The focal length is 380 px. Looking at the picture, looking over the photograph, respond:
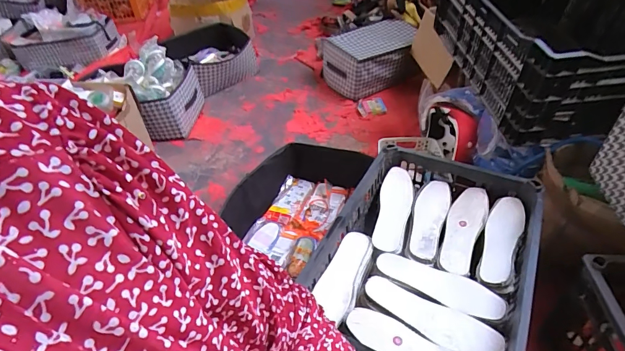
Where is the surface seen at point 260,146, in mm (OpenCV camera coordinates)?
(-205, -113, 1497)

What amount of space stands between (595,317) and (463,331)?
9.76 inches

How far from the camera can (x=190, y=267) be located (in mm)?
212

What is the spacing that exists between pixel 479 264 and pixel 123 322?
0.683m

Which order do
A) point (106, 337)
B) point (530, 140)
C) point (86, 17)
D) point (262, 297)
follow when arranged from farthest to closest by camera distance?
1. point (86, 17)
2. point (530, 140)
3. point (262, 297)
4. point (106, 337)

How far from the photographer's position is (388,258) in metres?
0.741

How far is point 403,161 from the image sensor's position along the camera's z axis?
912 mm

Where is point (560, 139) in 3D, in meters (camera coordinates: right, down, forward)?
(0.561, -0.080, 0.864)

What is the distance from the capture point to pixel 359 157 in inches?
41.42

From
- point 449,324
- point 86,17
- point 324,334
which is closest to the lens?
point 324,334

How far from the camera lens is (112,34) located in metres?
2.392

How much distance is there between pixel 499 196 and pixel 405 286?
1.042ft

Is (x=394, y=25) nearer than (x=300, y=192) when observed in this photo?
No

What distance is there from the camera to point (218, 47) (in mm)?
2246

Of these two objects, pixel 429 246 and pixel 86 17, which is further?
pixel 86 17

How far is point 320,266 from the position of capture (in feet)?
2.316

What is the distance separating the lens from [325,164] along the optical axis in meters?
1.109

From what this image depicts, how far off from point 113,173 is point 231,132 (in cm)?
143.1

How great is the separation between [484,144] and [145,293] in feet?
3.310

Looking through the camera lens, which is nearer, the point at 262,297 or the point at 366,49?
the point at 262,297

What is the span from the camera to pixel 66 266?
0.157 meters

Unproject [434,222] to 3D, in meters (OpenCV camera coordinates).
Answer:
(0.255, 0.098, 0.802)

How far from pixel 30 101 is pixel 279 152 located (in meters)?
0.939
